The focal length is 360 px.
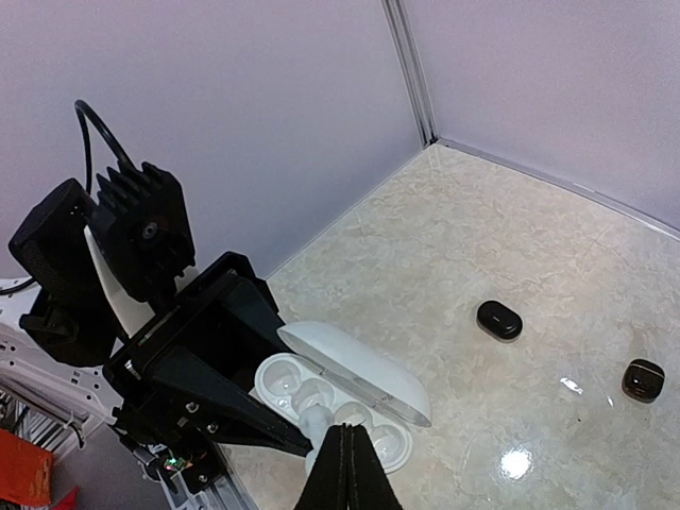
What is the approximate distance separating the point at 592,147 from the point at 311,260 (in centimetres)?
54.2

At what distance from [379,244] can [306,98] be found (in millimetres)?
296

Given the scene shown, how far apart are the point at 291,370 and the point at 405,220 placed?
21.27 inches

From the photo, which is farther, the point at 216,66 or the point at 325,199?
the point at 325,199

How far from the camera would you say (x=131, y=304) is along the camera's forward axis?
0.503 ft

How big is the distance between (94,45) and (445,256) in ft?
2.037

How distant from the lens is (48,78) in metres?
0.343

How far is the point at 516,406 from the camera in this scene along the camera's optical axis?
371 mm

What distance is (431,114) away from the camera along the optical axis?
77.3 centimetres

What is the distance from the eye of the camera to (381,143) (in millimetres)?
769

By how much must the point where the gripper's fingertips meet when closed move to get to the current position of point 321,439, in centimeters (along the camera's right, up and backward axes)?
(-0.8, -0.9, -1.7)

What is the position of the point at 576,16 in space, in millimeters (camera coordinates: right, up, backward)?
(335, 338, -364)

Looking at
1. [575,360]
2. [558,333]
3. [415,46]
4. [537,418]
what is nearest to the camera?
[537,418]

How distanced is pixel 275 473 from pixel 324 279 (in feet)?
1.065

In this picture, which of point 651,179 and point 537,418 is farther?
point 651,179

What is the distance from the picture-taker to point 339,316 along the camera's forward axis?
555 millimetres

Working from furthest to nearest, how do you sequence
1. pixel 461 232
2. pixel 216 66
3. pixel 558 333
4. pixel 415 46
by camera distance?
pixel 415 46, pixel 461 232, pixel 216 66, pixel 558 333

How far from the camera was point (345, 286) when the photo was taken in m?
0.591

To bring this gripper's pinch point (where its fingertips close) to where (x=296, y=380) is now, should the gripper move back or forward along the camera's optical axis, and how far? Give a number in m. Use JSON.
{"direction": "forward", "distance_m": 0.039}

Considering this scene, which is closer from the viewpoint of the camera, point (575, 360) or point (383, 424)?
point (383, 424)

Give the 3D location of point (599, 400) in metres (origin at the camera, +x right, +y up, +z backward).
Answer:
(0.306, -0.174, -0.331)

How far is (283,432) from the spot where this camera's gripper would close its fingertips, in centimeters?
4.5

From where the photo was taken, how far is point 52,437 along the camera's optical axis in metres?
0.556

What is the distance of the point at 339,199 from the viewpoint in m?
0.764

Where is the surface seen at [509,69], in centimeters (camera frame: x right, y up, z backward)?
(29.2, 32.0, -52.9)

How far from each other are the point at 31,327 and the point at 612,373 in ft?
1.970

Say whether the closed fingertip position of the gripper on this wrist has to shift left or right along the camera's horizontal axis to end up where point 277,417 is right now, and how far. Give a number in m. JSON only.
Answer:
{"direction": "left", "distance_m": 0.026}
